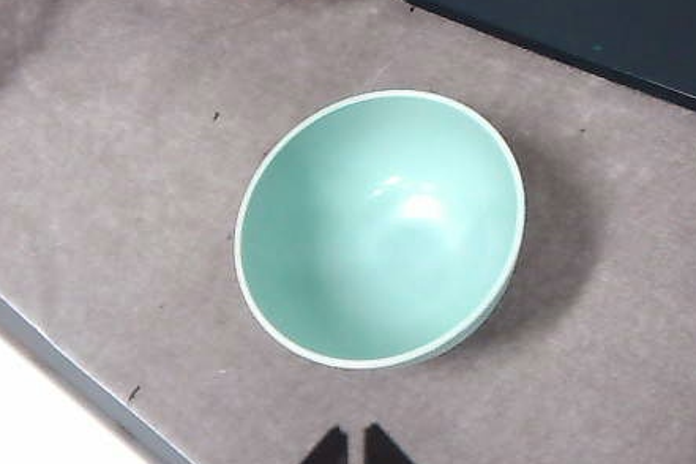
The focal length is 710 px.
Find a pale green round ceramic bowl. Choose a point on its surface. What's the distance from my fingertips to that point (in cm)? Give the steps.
Where the fingertips would meet: pixel (357, 450), depth ≈ 12.3 cm
Pale green round ceramic bowl: pixel (382, 229), depth ≈ 33.3 cm
Ahead = object depth - fingertip depth = 33.3 - 12.3 = 21.0 cm
Right of the fingertips ≈ 1.4 cm
Down from the fingertips ≈ -5.3 cm
Distance = sqrt(ahead^2 + right^2 + down^2) = sqrt(21.0^2 + 1.4^2 + (-5.3)^2) = 21.7 cm
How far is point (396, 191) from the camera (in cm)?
33.0
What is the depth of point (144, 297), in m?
0.375
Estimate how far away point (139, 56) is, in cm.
43.5
